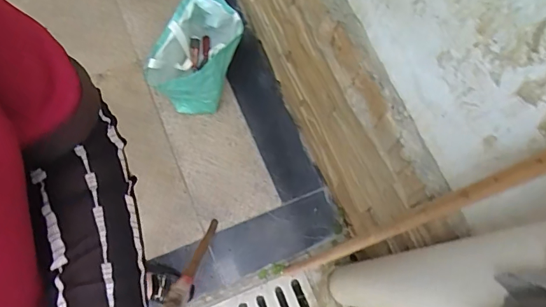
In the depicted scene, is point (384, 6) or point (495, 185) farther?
point (384, 6)

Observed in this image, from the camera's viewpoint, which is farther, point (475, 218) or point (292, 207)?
point (292, 207)

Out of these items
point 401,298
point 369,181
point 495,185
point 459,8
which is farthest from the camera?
point 369,181

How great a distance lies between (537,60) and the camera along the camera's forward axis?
0.512 metres

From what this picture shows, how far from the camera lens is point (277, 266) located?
4.368 ft

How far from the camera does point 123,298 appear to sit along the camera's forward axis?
27.4cm

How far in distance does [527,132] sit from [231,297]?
0.953m

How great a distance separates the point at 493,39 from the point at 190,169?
1012 millimetres

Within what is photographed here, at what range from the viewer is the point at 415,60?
761 millimetres

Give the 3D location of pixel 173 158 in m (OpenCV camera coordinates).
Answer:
(-0.311, 0.015, 1.396)

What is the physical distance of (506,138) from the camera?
0.611 meters

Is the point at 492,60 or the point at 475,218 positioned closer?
the point at 492,60

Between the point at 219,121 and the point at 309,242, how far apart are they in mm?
484

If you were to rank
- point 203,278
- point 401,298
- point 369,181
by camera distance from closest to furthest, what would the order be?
point 401,298 < point 369,181 < point 203,278

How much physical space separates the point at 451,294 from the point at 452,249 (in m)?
0.065

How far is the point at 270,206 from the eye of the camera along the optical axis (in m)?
1.393

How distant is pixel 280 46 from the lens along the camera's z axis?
1.374 meters

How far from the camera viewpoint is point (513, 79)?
0.555 m

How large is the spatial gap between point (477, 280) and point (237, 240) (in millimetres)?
878

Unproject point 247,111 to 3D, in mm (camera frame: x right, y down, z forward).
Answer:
(-87, -142, 1504)

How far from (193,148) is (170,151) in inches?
2.90

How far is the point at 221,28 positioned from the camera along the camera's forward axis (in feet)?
4.652

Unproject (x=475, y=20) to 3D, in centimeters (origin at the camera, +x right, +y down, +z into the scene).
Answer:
(26.1, -17.1, 57.9)
